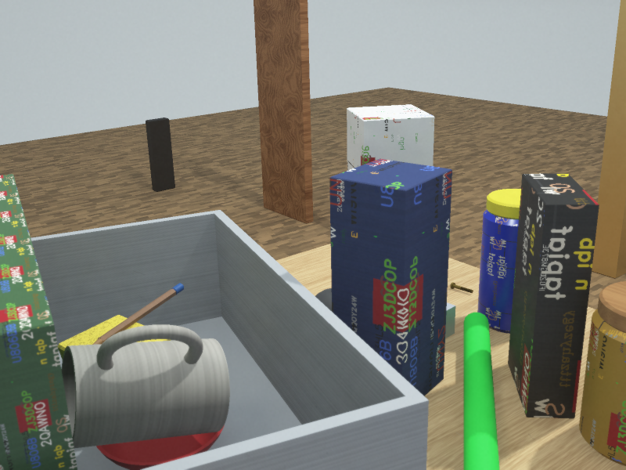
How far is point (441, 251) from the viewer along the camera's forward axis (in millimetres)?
593

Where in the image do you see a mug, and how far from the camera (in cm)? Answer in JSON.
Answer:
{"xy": [145, 386], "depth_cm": 48.6}

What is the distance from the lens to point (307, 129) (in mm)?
2894

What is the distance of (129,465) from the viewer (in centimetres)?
50.2

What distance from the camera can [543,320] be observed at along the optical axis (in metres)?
0.556

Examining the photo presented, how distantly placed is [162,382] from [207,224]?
26.7cm

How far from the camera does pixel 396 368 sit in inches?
22.82

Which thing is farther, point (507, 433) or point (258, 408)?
point (258, 408)

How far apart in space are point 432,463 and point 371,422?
0.569ft

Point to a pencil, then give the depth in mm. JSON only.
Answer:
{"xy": [141, 313], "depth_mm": 624}

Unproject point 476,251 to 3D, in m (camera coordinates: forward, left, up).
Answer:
(2.662, -0.612, -0.063)

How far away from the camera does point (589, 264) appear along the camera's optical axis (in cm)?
53.8

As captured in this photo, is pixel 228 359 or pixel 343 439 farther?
pixel 228 359

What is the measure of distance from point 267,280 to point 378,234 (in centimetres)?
11.0

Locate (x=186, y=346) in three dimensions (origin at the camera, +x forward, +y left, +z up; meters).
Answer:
(0.520, 0.092, -0.081)

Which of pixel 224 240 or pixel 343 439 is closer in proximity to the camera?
pixel 343 439

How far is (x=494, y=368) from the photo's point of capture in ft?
2.172

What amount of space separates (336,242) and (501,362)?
21.5cm

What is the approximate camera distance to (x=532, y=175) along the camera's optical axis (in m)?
0.600

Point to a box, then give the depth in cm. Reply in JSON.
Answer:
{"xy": [393, 262], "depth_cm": 55.1}
